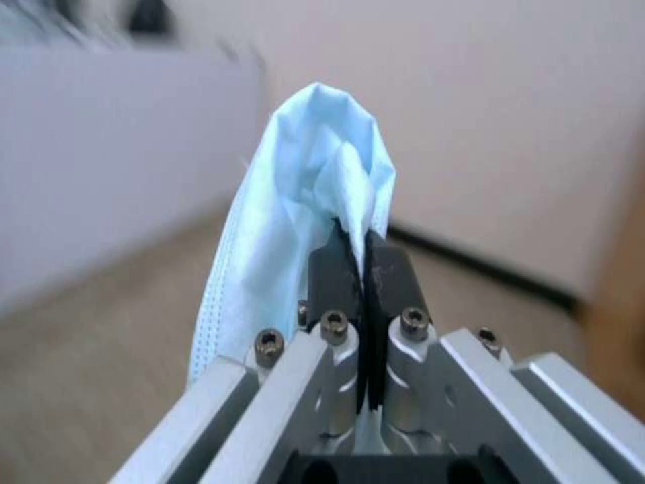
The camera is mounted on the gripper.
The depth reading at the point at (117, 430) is 54 centimeters.
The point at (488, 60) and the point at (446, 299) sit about 48 centimeters from each other.
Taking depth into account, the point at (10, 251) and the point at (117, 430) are 39 centimeters apart.
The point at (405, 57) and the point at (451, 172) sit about 28 centimeters from each other.
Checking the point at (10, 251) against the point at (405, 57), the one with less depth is the point at (10, 251).
